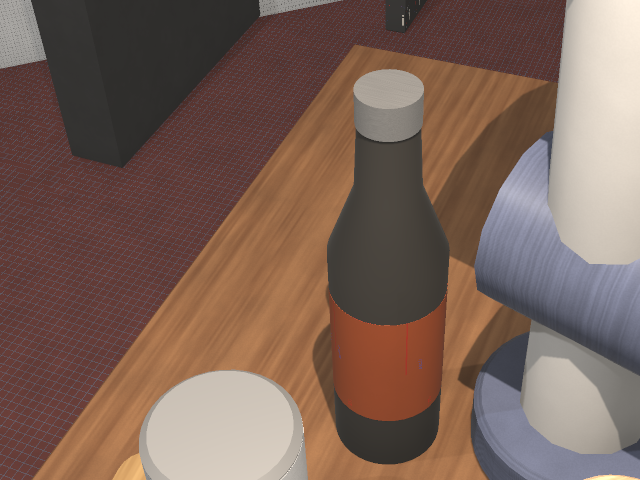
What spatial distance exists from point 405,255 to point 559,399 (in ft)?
0.378

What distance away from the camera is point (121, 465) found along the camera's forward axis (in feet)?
1.841

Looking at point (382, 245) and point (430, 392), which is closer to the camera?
point (382, 245)

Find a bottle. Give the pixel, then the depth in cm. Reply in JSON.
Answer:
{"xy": [388, 281], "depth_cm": 45.9}

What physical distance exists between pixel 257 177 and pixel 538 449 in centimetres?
32.3

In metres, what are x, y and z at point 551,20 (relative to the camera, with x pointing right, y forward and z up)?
(0.624, 2.663, 0.591)

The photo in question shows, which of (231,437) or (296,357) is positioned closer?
(231,437)

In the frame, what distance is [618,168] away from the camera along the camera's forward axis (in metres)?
0.384

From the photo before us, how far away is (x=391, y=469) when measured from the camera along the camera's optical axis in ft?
1.811

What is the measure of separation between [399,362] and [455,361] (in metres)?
0.121

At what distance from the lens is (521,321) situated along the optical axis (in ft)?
2.065

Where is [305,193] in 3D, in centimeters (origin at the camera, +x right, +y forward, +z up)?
(-1.1, 73.2, 3.4)

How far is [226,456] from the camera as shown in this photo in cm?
43.1

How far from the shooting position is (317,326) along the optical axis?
2.079 feet

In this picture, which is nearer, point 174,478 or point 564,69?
point 564,69

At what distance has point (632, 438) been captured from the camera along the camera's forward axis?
0.511m

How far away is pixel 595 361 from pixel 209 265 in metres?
0.300

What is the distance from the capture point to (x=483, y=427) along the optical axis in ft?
1.741
